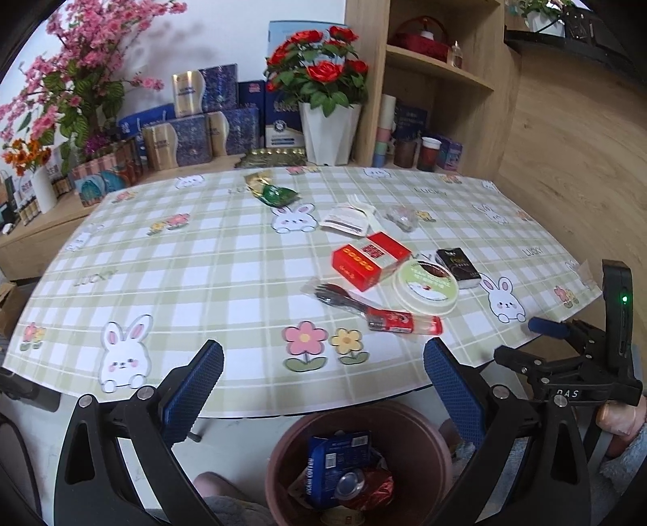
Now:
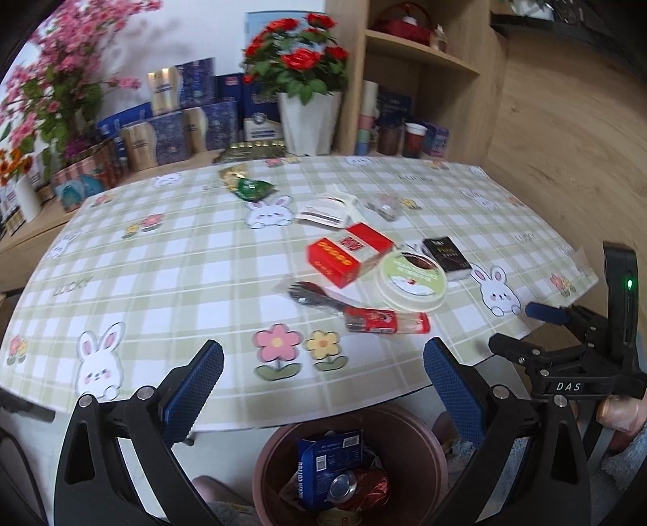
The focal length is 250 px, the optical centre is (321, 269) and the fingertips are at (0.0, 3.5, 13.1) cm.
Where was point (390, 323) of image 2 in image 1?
[408, 324]
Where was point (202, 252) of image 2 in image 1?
[230, 253]
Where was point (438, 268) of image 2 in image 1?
[451, 277]
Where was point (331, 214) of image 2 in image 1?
[353, 223]
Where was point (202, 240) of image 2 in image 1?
[229, 242]
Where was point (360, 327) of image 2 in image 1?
[380, 326]
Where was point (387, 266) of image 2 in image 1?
[405, 273]
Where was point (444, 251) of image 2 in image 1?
[456, 262]
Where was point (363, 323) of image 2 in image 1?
[384, 323]
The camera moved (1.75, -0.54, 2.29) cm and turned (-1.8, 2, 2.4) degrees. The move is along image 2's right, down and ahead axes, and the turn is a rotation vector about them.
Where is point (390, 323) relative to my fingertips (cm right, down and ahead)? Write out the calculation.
Same point in image 1: (408, 324)
Lens distortion: small
Corrected for the turn = (408, 324) rotated by (1.8, -2, -2.4) degrees = (400, 312)
Shift in y = 312 − 323 = -11 px
Pixels from centre = 312 − 269 = 43 px
Depth = (focal length × move down − pixels from centre × move ahead) / shift = (250 × (-0.54) − 43 × 2.29) / (-11) = (-135 − 98.47) / (-11) = -233.47 / (-11) = 21.2 cm
Right of the camera ≈ 6.2 cm
Down from the camera ≈ 4.8 cm
From the fingertips = (right, down, depth) − fingertips = (6.2, 4.8, 21.2) − (0.0, 3.5, 13.1) = (6.2, 1.3, 8.1) cm
Would closing now pinch that exact spot? no
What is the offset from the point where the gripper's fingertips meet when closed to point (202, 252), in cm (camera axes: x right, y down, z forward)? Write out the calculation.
Same point in image 1: (230, 253)
Lens distortion: too large to triangulate
Estimated depth ≈ 29.1 cm
Right of the camera ≈ -15.1 cm
Down from the camera ≈ -2.1 cm
From the fingertips = (right, down, depth) − fingertips = (-15.1, -2.1, 29.1) − (0.0, 3.5, 13.1) = (-15.1, -5.6, 16.0) cm
Would closing now pinch that exact spot? no
